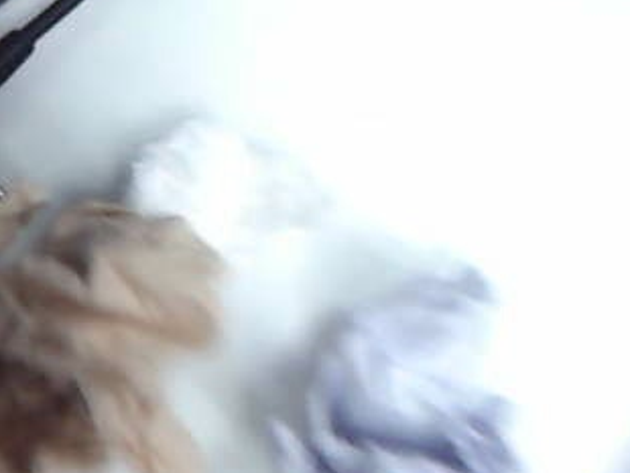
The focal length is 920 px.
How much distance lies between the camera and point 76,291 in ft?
0.58

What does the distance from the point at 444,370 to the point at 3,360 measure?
0.09 m

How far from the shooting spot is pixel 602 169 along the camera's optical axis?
0.837ft

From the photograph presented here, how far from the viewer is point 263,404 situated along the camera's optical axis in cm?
21.5

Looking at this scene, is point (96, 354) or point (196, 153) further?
point (196, 153)

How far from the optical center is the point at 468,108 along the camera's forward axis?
24.7cm

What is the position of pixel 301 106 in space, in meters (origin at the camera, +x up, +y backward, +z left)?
(0.033, -0.233, 0.003)

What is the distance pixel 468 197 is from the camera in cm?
24.1

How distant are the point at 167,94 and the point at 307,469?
0.309 ft

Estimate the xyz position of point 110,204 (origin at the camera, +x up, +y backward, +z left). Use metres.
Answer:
(0.008, -0.212, 0.047)

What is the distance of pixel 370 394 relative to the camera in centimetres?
19.7

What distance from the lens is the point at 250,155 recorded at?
8.63 inches

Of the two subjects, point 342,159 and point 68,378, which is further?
point 342,159

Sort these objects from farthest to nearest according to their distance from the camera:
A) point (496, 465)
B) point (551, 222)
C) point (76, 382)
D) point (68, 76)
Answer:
point (551, 222), point (68, 76), point (496, 465), point (76, 382)

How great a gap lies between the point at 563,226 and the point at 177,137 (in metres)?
0.11

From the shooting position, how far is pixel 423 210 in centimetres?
23.7

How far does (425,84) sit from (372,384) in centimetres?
8.8

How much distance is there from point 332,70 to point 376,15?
0.02 metres

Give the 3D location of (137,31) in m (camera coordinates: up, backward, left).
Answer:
(0.050, -0.225, 0.044)

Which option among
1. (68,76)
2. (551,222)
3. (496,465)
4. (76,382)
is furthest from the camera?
(551,222)

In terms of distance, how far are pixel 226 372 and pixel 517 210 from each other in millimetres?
89

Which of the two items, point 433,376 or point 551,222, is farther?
point 551,222

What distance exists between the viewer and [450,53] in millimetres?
249
